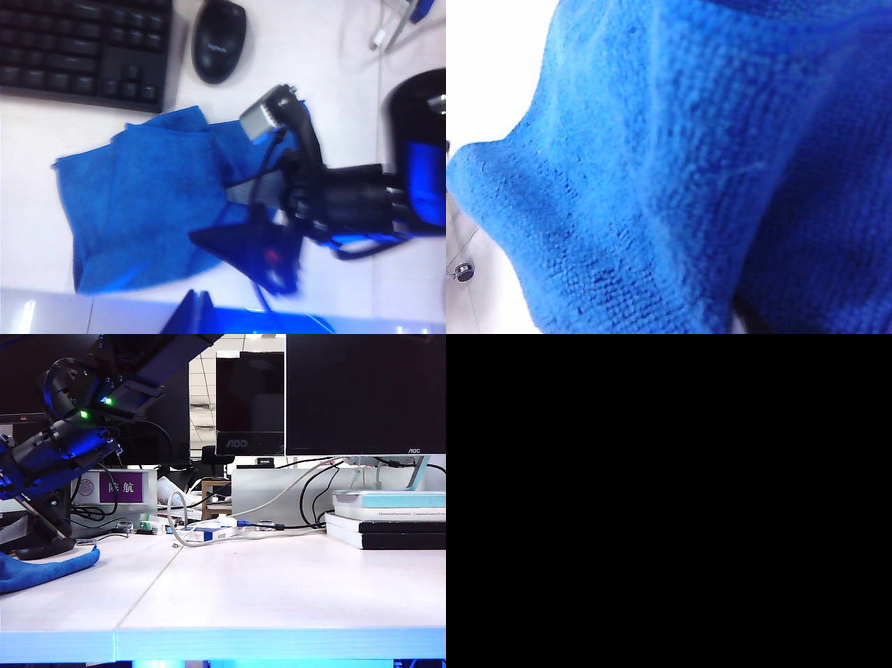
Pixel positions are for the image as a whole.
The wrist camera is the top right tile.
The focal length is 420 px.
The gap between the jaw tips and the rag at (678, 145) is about 0.04 m.
